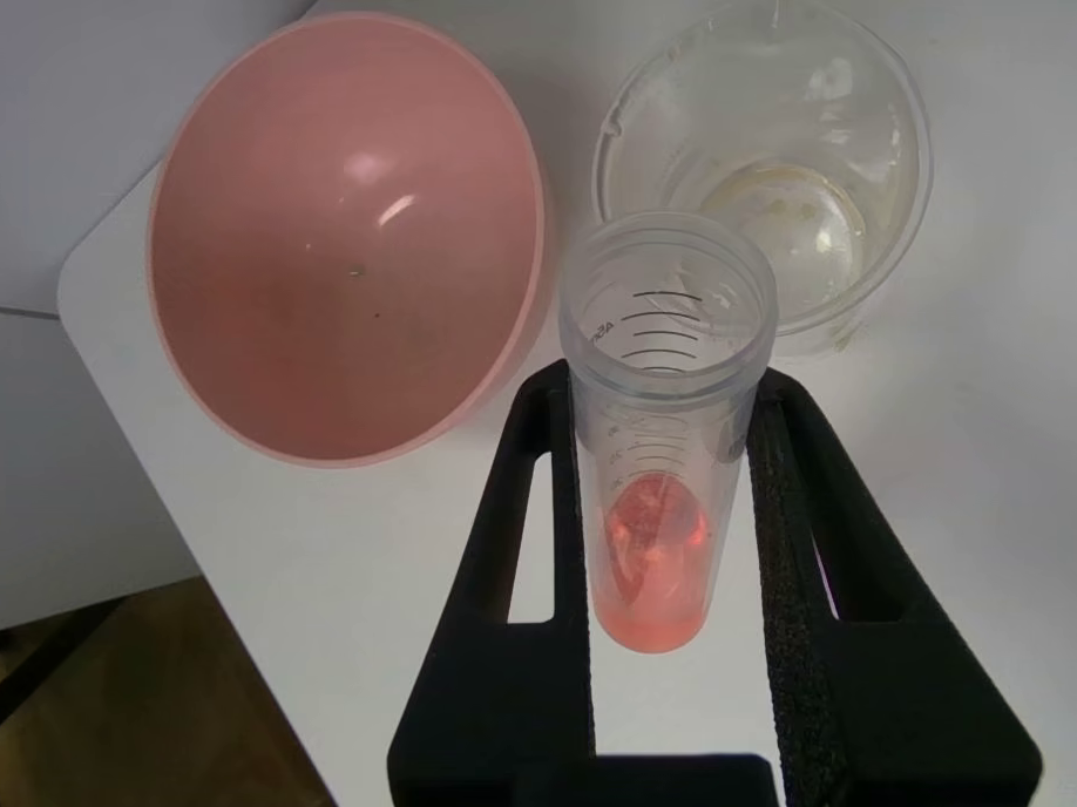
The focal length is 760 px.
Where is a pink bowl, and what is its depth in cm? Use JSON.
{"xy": [343, 236], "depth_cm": 31.4}
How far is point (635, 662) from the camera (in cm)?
30.2
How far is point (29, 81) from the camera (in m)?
0.28
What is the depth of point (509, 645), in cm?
7.8
